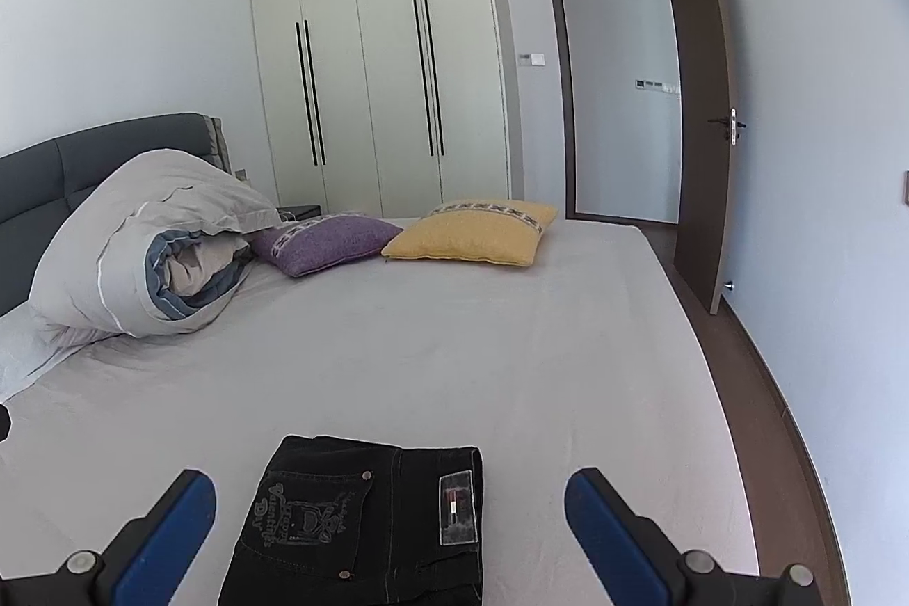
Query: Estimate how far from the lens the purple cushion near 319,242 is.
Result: Approximately 48.2 in.
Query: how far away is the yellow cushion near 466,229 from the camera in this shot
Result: Approximately 43.7 in.
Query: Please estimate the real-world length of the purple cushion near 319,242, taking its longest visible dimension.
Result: Approximately 16.8 in.
